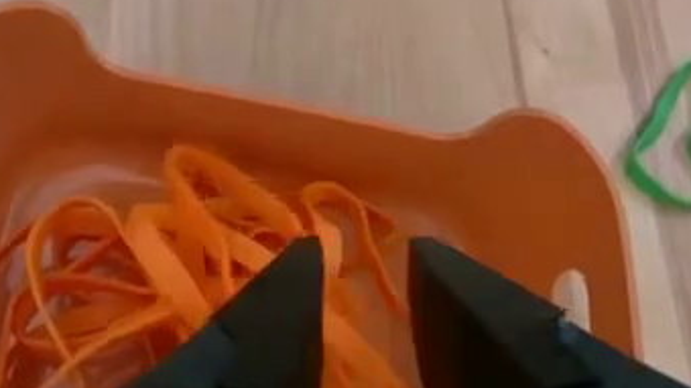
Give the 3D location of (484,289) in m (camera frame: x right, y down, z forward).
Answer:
(0.018, 0.012, 0.086)

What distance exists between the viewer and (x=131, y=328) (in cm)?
13.2

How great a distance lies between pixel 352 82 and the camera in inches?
8.51

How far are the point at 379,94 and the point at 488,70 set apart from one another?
4.5cm

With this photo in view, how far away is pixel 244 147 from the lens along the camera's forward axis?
175 mm

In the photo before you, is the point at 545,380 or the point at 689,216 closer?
the point at 545,380

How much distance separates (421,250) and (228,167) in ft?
0.266

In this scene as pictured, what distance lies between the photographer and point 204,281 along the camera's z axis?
145 mm

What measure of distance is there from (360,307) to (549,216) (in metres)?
0.056

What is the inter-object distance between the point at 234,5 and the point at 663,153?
16.3 cm

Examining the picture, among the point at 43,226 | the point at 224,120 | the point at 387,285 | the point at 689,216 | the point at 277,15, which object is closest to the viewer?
the point at 43,226

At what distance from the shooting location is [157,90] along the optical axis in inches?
6.16

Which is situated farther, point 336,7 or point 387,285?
point 336,7

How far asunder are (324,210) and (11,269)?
0.264 ft

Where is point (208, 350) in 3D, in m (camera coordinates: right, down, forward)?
(-0.014, 0.016, 0.067)

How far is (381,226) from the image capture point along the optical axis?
0.191 metres

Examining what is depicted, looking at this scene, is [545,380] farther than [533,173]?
No

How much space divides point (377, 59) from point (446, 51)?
0.027m

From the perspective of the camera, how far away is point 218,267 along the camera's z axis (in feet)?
0.484

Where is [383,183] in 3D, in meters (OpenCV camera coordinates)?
(0.010, -0.003, 0.187)

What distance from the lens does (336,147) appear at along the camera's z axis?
0.572ft

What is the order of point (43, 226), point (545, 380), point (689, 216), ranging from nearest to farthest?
point (545, 380)
point (43, 226)
point (689, 216)

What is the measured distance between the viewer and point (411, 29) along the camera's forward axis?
0.757 feet
